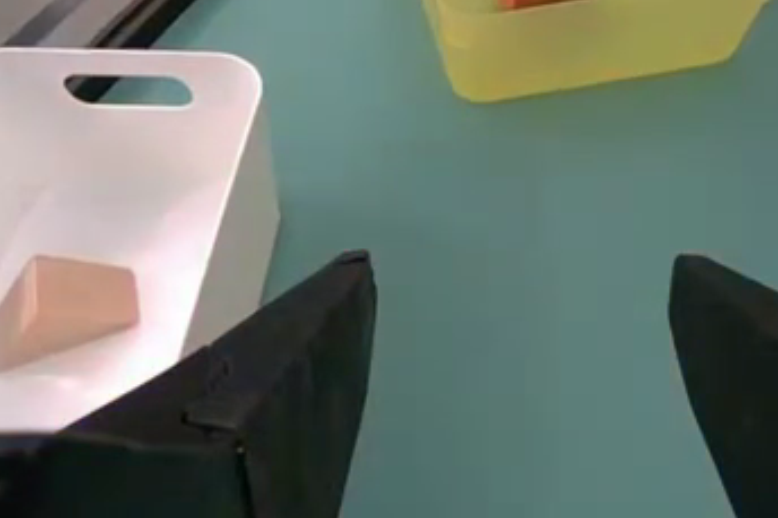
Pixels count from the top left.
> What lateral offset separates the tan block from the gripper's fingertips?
left by 176 millimeters
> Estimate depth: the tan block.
304 millimeters
